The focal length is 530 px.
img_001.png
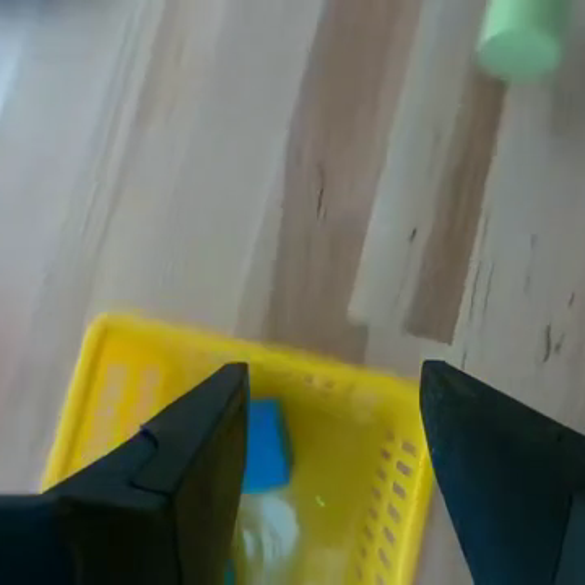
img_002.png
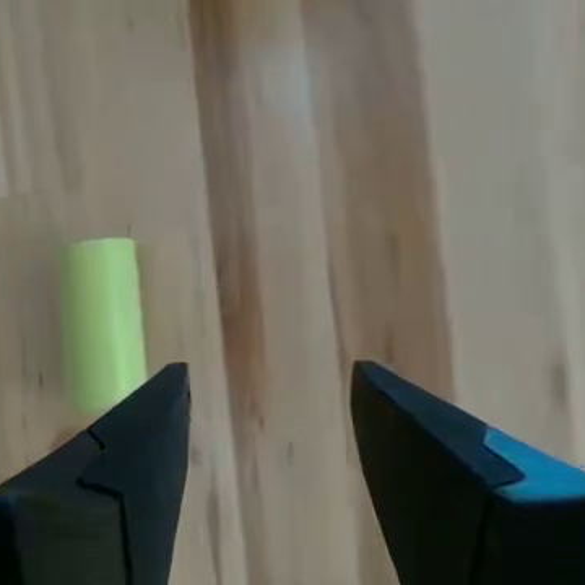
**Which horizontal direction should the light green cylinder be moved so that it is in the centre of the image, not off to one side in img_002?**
right

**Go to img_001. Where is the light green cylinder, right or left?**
right

